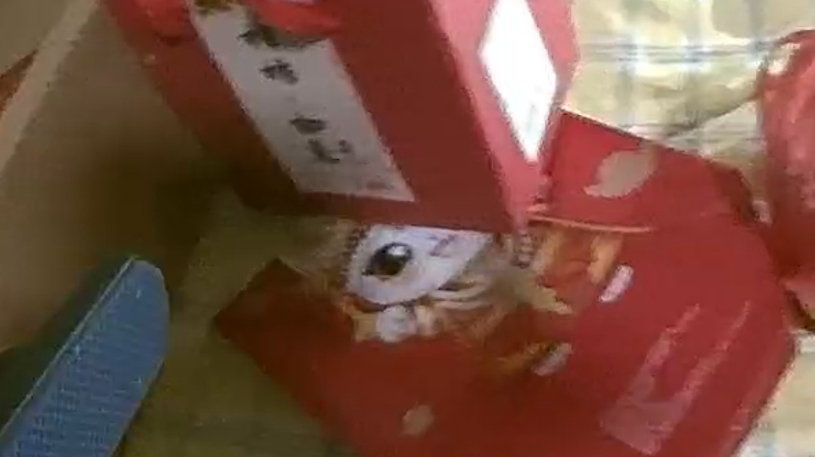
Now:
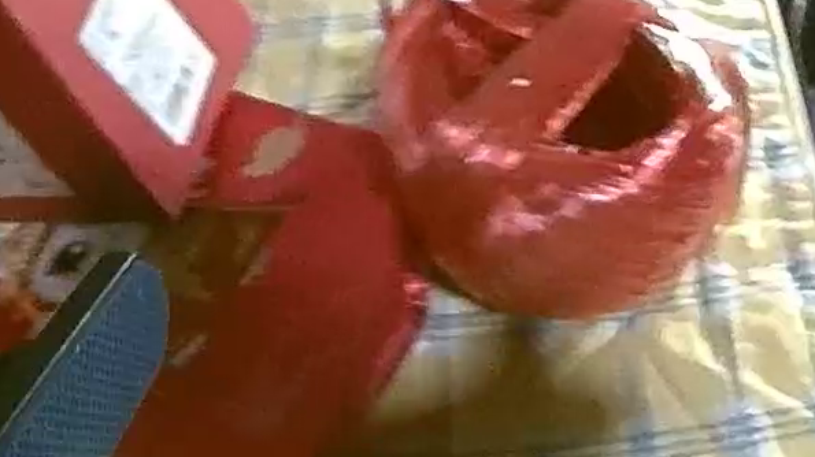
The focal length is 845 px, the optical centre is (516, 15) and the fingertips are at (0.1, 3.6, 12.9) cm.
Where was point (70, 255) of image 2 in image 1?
[389, 257]
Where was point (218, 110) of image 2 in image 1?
[556, 128]
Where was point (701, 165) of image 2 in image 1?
out of view
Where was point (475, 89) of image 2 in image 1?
out of view
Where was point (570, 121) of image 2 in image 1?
out of view
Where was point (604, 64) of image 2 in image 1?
out of view
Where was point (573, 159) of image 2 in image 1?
out of view
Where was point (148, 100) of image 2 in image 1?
[516, 117]
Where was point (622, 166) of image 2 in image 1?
out of view
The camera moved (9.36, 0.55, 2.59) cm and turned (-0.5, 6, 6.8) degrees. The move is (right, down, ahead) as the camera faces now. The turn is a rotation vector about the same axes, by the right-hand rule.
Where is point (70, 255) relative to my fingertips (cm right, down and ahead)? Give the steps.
Match in image 1: (389, 257)
Lens distortion: too large to triangulate
Depth ≈ 26.4 cm
Right of the camera ≈ -16.0 cm
Down from the camera ≈ 8.6 cm
Offset = (right, down, depth) − fingertips = (-16.0, 8.6, 26.4) − (0.1, 3.6, 12.9) = (-16.1, 5.0, 13.5) cm
Between the fingers? no
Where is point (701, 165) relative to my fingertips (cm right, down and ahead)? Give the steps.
Match in image 1: out of view, so can't triangulate
Depth ≈ 19.4 cm
Right of the camera ≈ 4.4 cm
Down from the camera ≈ 3.5 cm
Offset = (right, down, depth) − fingertips = (4.4, 3.5, 19.4) − (0.1, 3.6, 12.9) = (4.3, -0.1, 6.5) cm
Between the fingers? no
